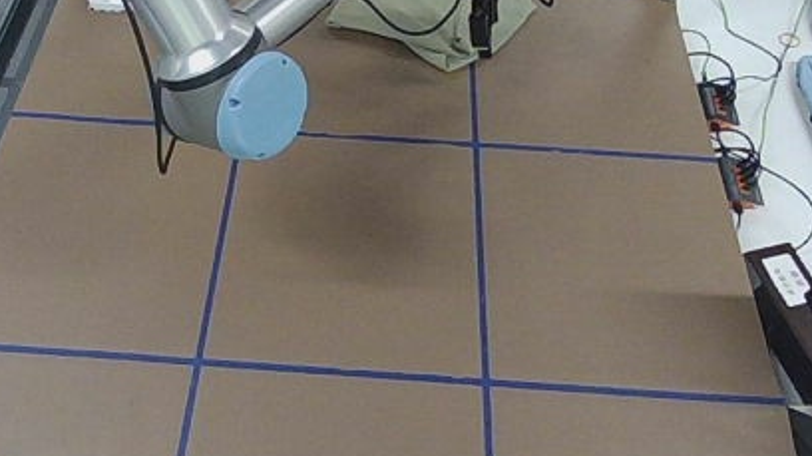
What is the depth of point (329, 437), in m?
0.968
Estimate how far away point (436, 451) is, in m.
0.956
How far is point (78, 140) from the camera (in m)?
1.245
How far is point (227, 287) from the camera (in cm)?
109.1
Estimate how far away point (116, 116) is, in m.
1.272
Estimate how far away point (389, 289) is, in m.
1.090
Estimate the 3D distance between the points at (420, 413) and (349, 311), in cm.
17.3
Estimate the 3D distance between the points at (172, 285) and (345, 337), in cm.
26.8
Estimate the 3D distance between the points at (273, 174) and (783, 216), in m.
0.890
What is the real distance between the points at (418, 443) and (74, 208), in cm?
63.6
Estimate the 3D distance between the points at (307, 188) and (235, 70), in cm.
47.4
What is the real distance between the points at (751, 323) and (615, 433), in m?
0.274
